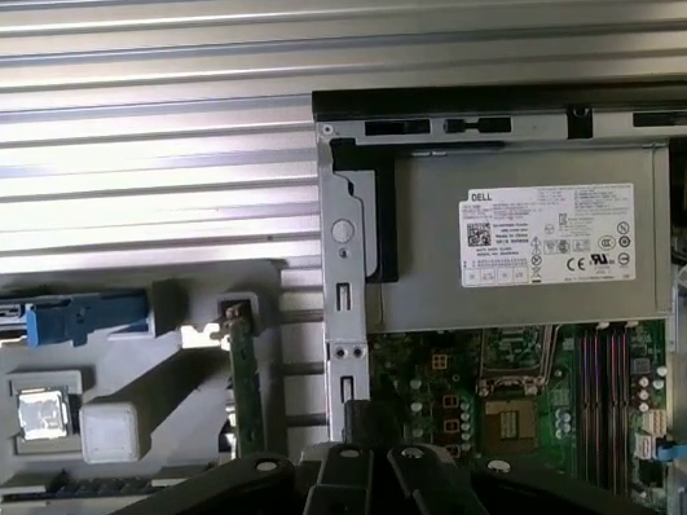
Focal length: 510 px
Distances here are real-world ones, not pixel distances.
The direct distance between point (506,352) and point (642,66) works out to 233 millimeters.
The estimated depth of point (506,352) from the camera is 369 millimeters.
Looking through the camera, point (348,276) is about 208 millimeters away.
